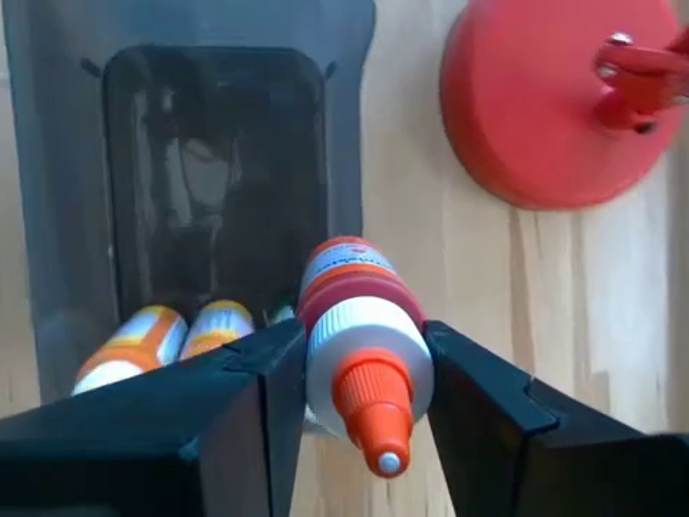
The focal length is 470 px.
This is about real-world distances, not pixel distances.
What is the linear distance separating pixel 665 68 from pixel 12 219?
0.329 meters

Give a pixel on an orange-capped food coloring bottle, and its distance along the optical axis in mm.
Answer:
[358, 345], 92 mm

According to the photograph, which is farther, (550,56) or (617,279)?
(617,279)

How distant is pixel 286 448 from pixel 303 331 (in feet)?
0.090

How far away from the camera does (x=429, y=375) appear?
91 millimetres

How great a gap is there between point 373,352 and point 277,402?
25mm

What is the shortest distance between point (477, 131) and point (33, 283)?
258mm

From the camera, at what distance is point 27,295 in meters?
0.244

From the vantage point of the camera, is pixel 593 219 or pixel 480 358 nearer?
pixel 480 358

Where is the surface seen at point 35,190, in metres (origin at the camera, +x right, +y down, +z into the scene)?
(-0.165, -0.036, 0.239)

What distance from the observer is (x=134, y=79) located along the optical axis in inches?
9.61

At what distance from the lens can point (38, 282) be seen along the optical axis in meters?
0.244

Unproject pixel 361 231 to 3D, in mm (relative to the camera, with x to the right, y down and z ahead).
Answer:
(10, -16, 280)

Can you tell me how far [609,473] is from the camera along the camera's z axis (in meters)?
0.045

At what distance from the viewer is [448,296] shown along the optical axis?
296mm

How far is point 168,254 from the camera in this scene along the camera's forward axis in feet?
0.844

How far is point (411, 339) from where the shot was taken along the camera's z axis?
9.1cm

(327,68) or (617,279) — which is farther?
(617,279)
